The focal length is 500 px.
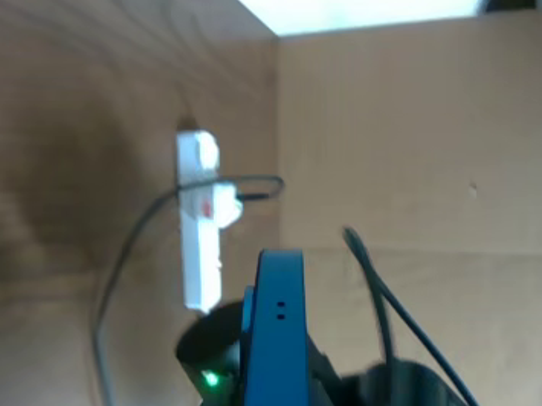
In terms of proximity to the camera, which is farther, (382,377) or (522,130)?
(522,130)

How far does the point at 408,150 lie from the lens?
0.911m

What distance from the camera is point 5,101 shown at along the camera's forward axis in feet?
1.087

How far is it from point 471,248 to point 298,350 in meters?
0.873

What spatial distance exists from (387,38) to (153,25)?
52.3 centimetres

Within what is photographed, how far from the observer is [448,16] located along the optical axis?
0.876 meters

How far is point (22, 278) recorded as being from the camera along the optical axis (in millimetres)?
340

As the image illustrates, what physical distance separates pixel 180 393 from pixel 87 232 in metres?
0.264

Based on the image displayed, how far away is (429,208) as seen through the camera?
35.56 inches

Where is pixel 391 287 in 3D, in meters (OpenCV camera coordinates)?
(0.227, 0.161, 0.928)

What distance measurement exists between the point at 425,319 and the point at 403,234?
6.48 inches

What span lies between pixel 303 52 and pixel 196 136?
46.9 cm

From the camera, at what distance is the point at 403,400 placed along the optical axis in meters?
0.265

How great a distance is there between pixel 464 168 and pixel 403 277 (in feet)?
0.736

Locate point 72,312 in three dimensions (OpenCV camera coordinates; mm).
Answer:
(-159, 87, 391)

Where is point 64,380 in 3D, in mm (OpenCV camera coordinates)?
(-162, 140, 381)

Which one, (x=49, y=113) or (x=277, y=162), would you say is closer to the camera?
(x=49, y=113)

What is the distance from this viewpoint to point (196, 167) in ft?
1.874

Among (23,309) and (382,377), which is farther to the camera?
(23,309)

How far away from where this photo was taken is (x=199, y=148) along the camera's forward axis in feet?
1.871

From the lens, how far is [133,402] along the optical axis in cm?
47.6

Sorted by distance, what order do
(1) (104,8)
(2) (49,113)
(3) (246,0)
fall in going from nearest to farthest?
(2) (49,113)
(1) (104,8)
(3) (246,0)

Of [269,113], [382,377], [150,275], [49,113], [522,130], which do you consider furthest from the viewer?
[269,113]
